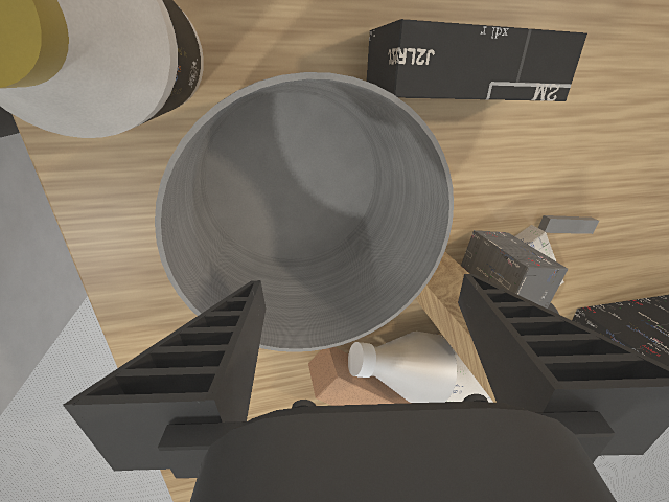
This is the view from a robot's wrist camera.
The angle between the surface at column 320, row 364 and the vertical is 0°.
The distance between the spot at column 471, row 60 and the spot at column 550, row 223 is 19.7 centimetres.
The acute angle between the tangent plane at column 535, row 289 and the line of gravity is 90°.
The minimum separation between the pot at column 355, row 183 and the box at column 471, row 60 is 0.9 centimetres.
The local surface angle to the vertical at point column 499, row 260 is 0°.
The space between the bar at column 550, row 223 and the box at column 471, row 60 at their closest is 12.3 centimetres.
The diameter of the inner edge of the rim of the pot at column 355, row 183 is 14.1 centimetres.
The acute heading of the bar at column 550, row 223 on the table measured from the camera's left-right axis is 7°.
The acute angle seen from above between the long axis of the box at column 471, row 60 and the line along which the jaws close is 3°.
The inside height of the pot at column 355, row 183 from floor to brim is 9.5 centimetres.
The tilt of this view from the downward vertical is 30°.
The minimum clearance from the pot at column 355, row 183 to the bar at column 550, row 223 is 17.3 centimetres.
